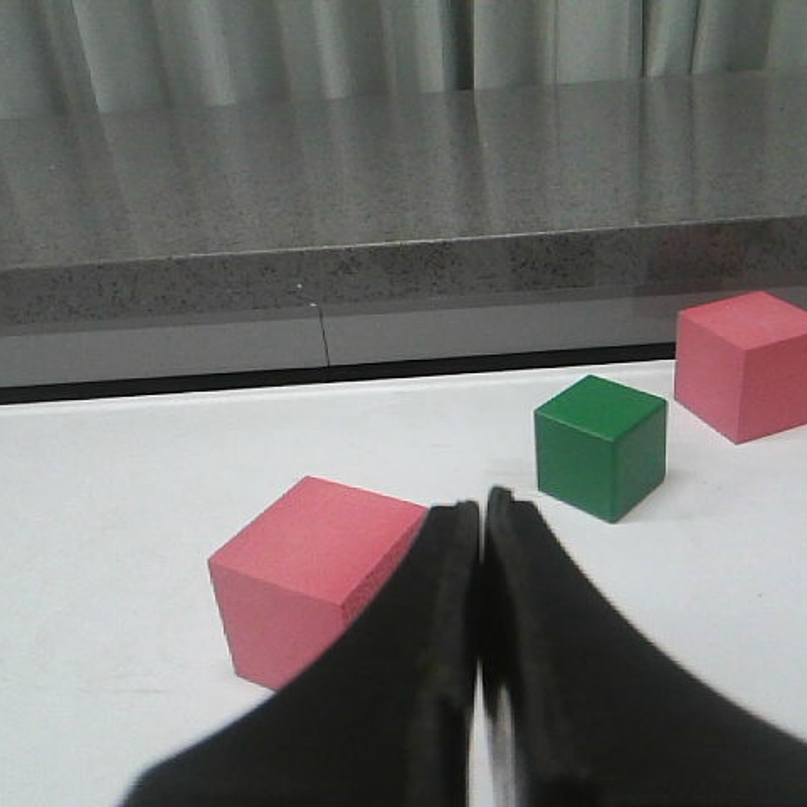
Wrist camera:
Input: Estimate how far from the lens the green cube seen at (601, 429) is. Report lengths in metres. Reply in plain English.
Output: It's 0.384 meters away.
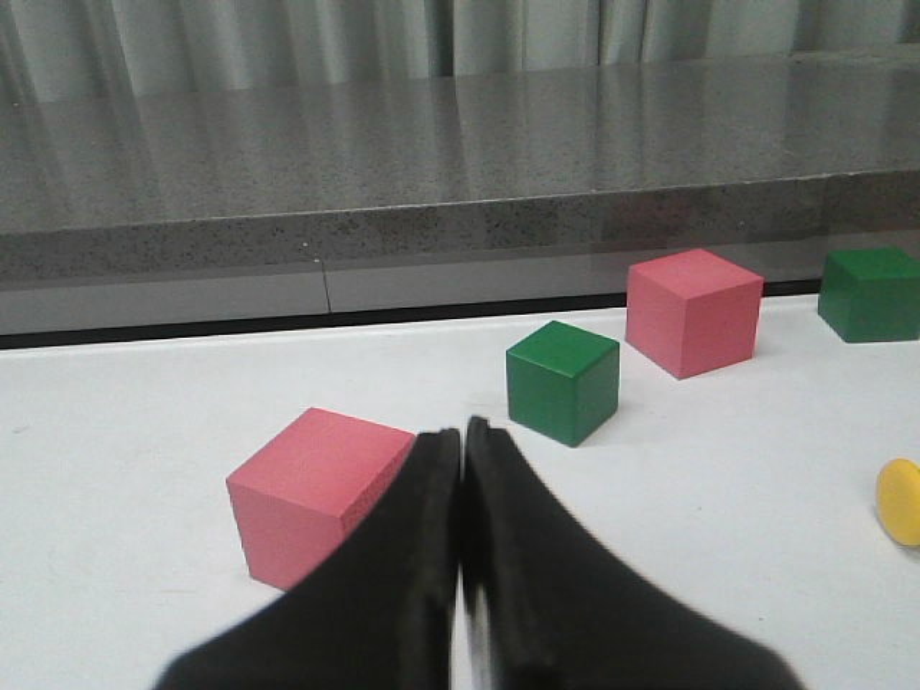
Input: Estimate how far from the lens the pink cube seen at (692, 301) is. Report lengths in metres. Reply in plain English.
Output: It's 0.429 meters away.
